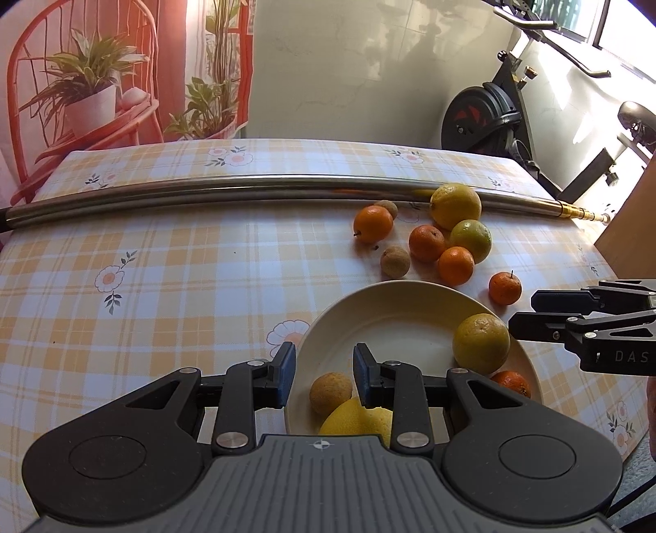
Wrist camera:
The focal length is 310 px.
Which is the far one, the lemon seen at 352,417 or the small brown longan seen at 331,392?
small brown longan
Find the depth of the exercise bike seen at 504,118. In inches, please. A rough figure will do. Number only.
36
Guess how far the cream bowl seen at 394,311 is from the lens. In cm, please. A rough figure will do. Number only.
24
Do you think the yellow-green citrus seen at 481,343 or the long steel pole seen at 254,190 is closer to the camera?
yellow-green citrus
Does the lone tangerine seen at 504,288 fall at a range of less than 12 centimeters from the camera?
nope
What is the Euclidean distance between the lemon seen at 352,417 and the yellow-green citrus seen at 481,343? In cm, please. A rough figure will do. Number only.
12
